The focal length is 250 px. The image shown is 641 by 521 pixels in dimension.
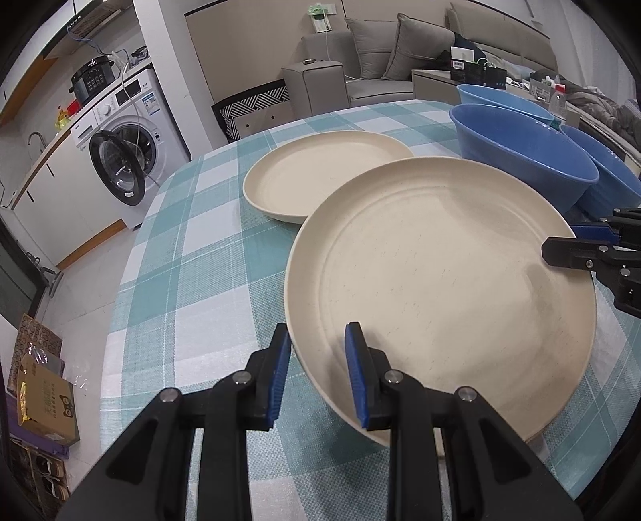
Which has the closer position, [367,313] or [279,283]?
[367,313]

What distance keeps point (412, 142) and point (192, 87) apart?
127.1cm

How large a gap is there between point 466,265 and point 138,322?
0.293m

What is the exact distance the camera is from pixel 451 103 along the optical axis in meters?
0.584

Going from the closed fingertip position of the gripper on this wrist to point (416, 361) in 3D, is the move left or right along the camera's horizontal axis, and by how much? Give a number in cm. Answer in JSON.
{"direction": "right", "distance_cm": 5.3}

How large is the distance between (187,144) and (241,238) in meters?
1.204

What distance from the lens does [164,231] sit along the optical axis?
0.959 feet

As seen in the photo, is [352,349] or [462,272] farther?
[462,272]

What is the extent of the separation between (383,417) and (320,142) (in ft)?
1.120

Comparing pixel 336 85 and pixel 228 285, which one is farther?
pixel 336 85

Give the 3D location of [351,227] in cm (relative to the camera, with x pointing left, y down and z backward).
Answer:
(-2.3, -2.8, -17.1)

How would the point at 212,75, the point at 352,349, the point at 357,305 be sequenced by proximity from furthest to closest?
the point at 212,75
the point at 357,305
the point at 352,349

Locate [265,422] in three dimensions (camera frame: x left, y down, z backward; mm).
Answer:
(16, 47, -62)

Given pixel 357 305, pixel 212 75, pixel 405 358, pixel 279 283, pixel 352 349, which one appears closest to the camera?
pixel 352 349

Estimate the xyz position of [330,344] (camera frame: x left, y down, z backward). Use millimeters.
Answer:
(-6, 43, -131)

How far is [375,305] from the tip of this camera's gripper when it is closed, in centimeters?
3.8

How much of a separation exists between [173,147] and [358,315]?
1.355 meters

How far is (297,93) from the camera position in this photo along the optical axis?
104.4 centimetres

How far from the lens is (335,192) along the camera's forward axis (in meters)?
0.167

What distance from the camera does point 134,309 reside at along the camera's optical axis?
0.685 ft

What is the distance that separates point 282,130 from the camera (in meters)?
0.444

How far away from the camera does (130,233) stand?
50.17 inches

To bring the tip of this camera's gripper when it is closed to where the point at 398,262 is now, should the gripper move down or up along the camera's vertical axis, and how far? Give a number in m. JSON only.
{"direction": "up", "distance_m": 0.037}

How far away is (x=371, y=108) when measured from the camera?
1.497ft

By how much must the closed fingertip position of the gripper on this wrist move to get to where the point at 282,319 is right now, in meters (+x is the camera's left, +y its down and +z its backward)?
(0.026, 0.003, -0.043)

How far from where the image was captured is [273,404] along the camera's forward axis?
6.9cm

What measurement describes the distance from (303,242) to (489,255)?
128 millimetres
